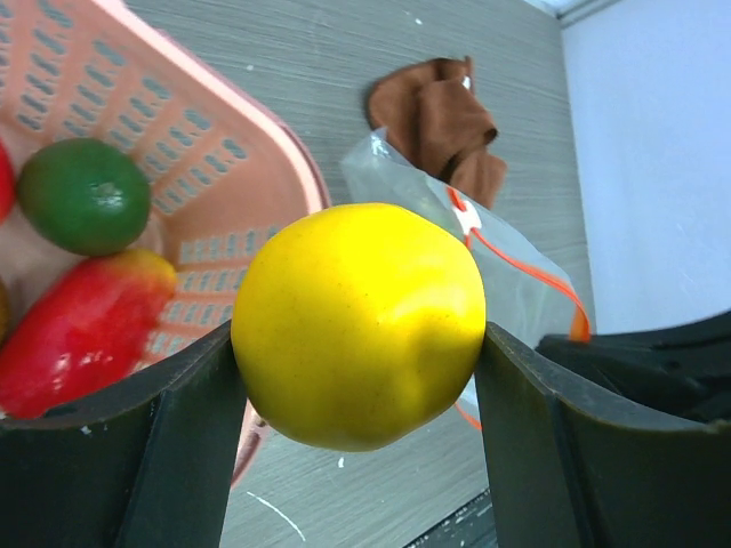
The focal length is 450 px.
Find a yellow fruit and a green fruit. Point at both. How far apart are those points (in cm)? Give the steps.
Yellow fruit: pixel (359, 324), depth ≈ 10.8 cm
Green fruit: pixel (82, 191), depth ≈ 23.1 cm
Difference in the image plane ≈ 15.6 cm
Depth difference = 23.1 - 10.8 = 12.3 cm
Distance = √(difference in the image plane² + depth difference²) = √(15.6² + 12.3²) = 19.9 cm
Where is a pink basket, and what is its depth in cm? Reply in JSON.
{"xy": [87, 71], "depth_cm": 21.3}
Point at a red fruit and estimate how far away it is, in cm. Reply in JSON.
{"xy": [77, 343], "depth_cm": 24.8}
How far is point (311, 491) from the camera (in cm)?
40.6
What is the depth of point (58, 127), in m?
0.264
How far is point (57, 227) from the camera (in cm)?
23.9
